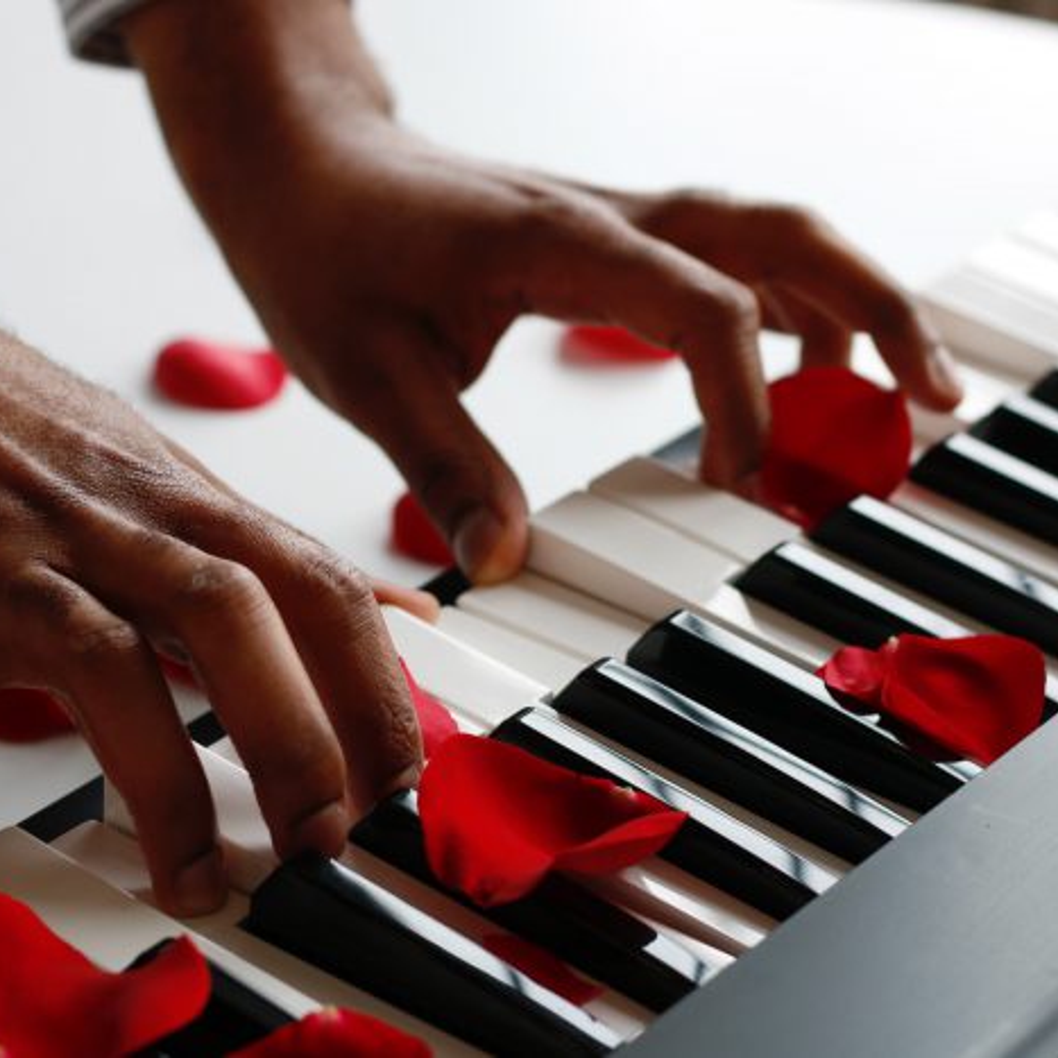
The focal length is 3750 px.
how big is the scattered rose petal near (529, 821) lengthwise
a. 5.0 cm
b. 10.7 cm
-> a. 5.0 cm
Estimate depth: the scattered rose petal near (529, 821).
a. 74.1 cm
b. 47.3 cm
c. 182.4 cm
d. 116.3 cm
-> a. 74.1 cm
